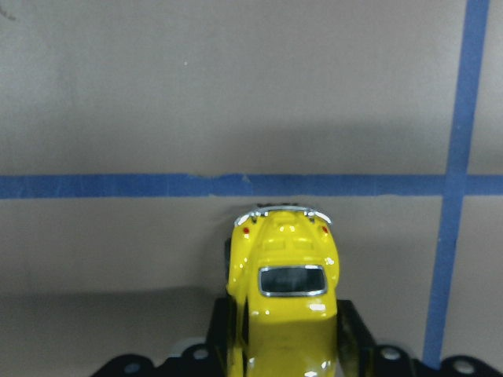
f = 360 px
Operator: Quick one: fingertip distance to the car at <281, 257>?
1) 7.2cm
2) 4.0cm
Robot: 2) 4.0cm
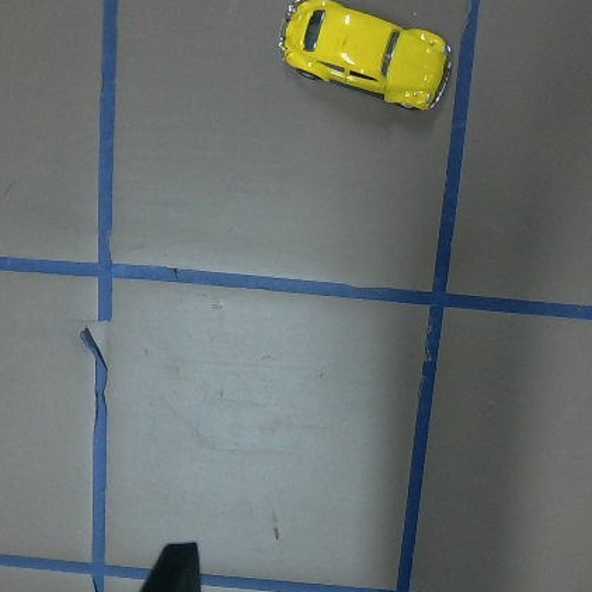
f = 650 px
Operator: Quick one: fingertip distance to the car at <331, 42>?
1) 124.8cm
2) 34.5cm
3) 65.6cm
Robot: 2) 34.5cm
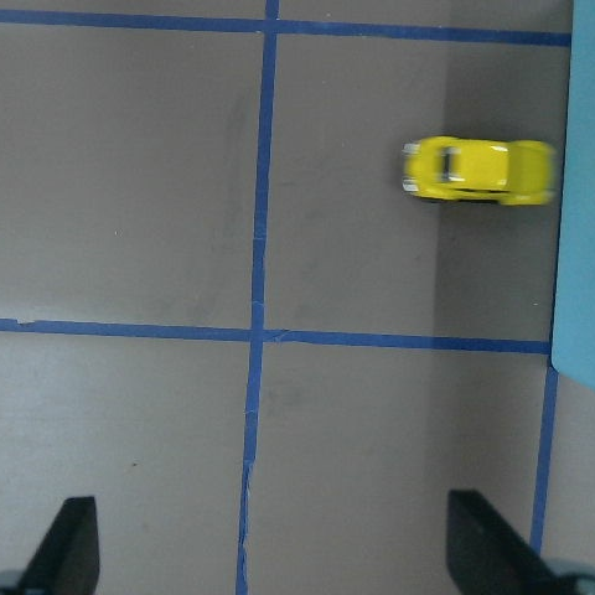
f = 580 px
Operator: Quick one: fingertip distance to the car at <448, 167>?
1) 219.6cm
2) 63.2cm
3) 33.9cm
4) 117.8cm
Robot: 3) 33.9cm
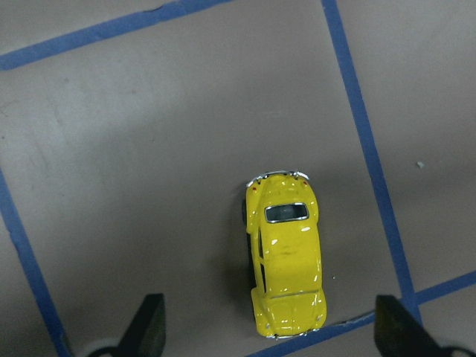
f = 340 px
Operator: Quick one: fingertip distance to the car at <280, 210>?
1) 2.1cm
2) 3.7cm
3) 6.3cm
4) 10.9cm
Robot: 3) 6.3cm
